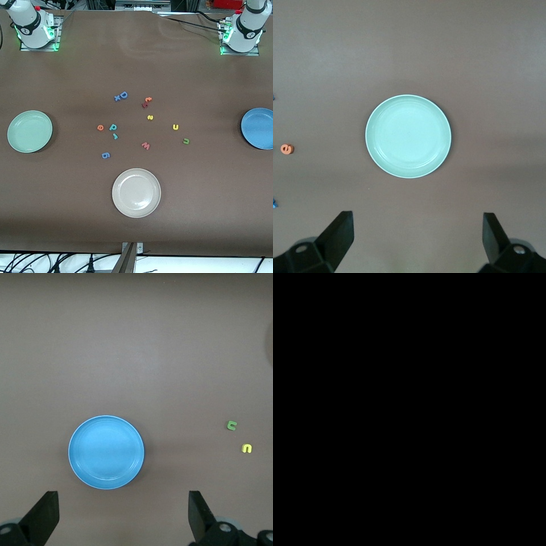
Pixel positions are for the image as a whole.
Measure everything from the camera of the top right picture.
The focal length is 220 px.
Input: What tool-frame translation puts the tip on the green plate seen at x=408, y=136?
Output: It's 4.8 cm to the left, 2.0 cm up and 36.8 cm forward.
